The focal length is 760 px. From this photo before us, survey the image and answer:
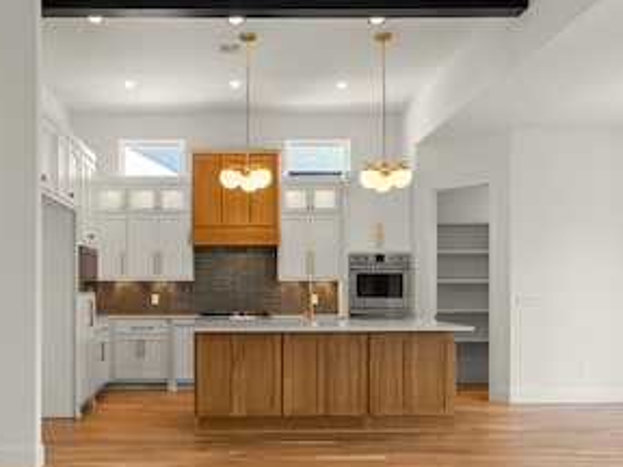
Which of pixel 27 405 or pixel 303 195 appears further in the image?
pixel 303 195

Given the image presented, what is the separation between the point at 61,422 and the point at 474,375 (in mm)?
5212

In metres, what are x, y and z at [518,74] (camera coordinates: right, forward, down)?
(1.56, 6.07, -1.20)

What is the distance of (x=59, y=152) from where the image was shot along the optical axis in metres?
6.43

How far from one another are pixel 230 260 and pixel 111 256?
148 cm

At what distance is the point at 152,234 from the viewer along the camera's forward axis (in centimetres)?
906

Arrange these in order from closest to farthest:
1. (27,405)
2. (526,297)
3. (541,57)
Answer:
(27,405), (541,57), (526,297)

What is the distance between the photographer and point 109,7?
5227mm

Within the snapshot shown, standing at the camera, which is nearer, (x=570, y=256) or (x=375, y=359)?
(x=375, y=359)

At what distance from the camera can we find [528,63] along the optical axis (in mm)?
5781

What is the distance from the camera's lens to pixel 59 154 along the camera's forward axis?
6.43m

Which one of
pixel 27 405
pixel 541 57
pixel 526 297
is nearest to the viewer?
pixel 27 405

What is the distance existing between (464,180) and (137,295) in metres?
4.11

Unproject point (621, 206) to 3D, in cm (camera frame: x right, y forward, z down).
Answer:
(318, 821, -26)

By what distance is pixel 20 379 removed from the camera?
457cm

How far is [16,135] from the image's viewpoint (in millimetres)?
4681

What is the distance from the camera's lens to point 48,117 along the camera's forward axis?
233 inches

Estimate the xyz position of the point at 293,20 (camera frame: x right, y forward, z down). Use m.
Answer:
(-0.16, 6.21, -1.69)

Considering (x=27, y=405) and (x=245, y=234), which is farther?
(x=245, y=234)

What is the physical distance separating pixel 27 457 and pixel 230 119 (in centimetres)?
567

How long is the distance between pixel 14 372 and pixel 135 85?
13.9 ft

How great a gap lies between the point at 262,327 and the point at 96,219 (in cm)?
346

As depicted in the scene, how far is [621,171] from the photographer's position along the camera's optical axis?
8247 mm
